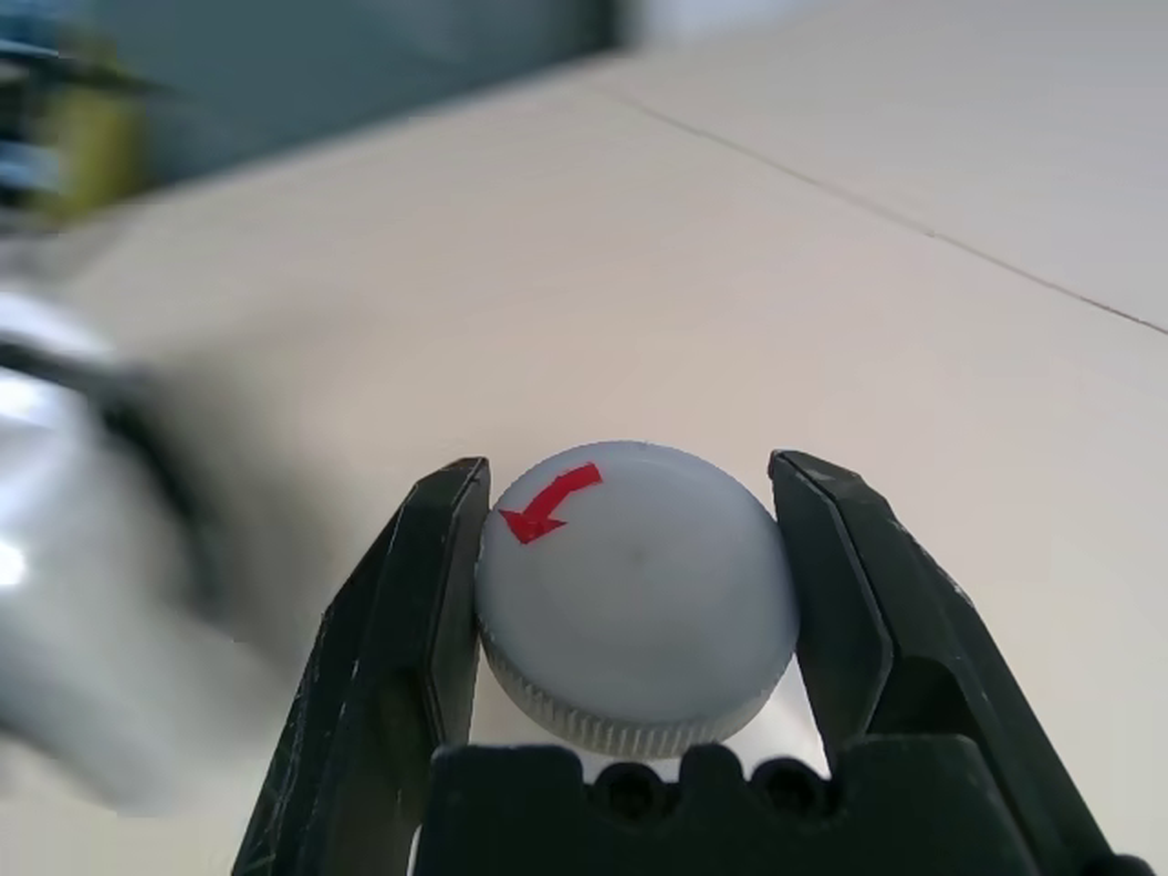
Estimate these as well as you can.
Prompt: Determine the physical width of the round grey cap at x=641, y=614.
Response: Approximately 4.7 centimetres.

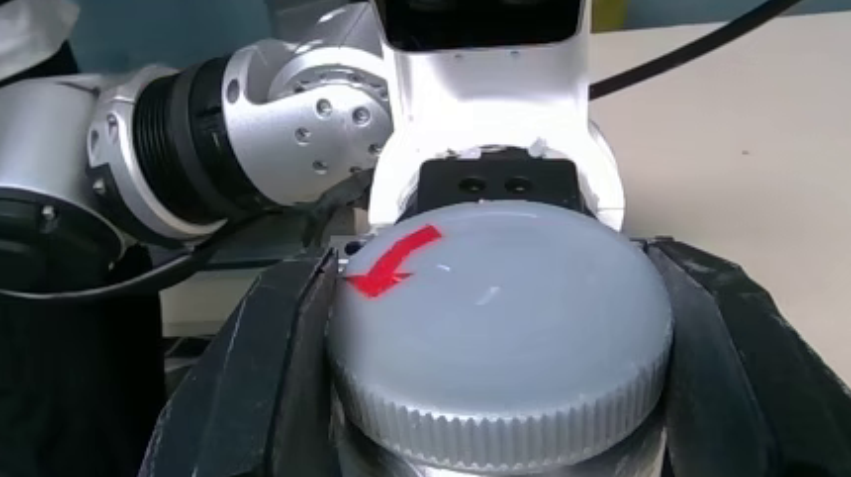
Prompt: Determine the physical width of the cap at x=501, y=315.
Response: Approximately 4.9 centimetres.

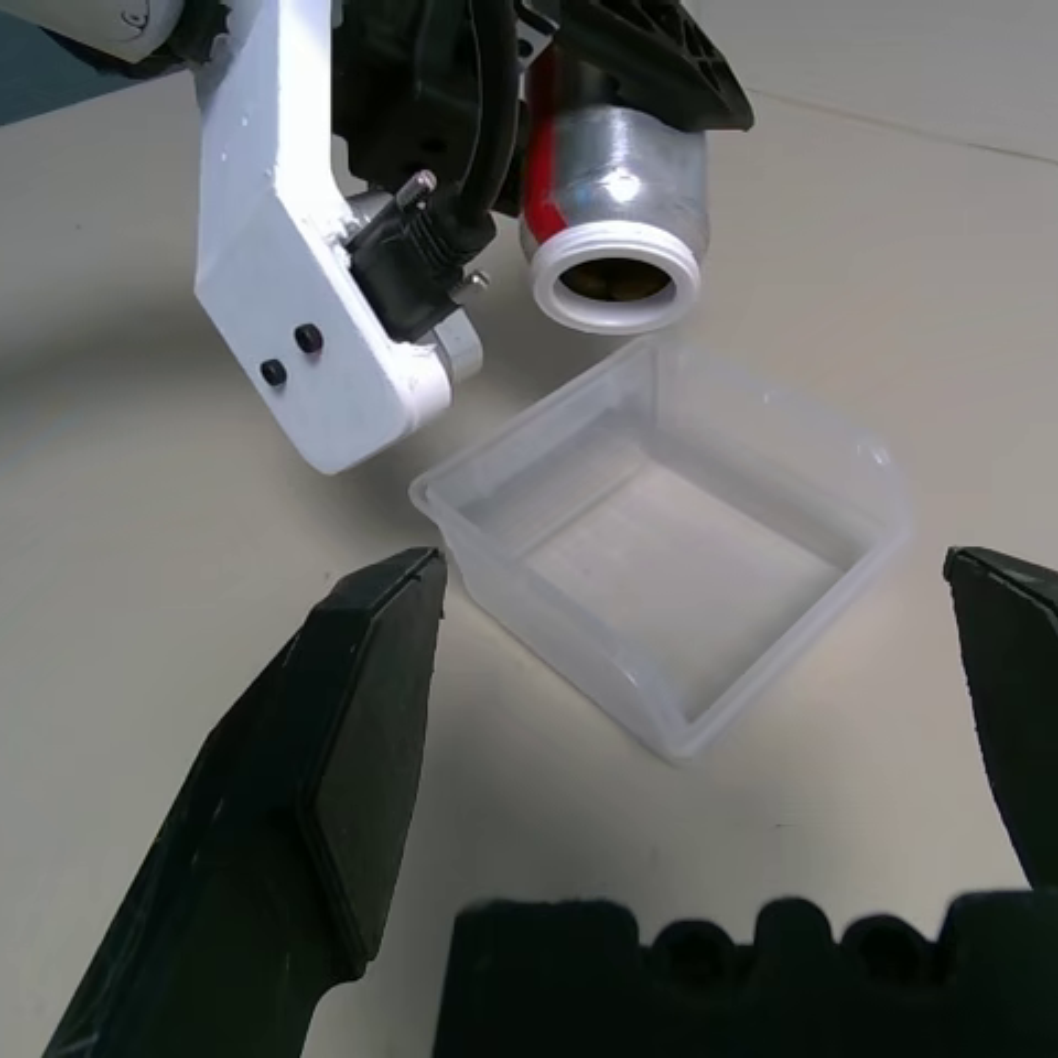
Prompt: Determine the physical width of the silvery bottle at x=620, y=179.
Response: Approximately 5.1 centimetres.

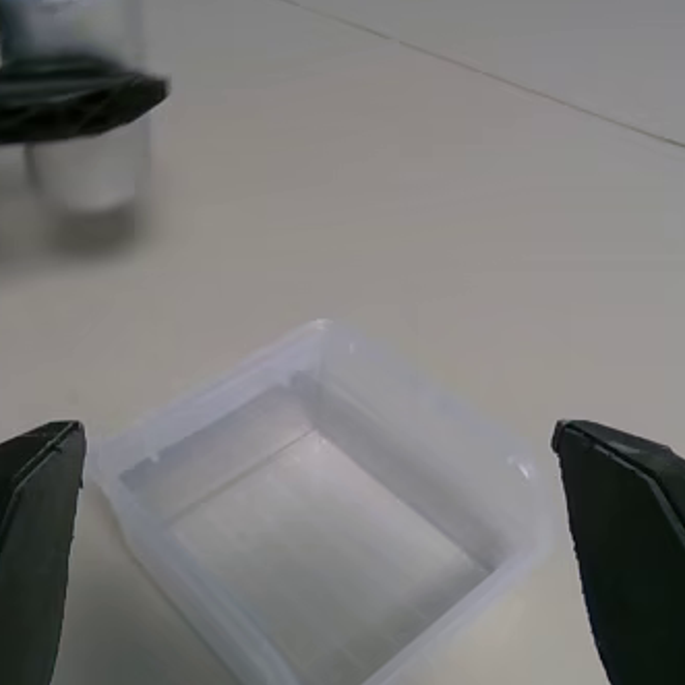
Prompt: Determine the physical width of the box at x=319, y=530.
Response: Approximately 12.3 centimetres.

